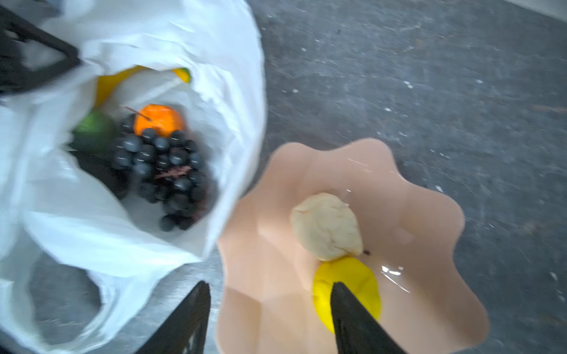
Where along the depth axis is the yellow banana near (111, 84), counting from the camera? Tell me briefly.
Roughly 29.3 centimeters.
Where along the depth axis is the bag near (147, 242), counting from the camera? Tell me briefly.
Roughly 14.7 centimeters.
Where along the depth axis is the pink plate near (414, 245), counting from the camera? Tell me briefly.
Roughly 22.6 centimeters.
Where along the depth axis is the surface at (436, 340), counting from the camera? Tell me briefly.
Roughly 19.2 centimeters.
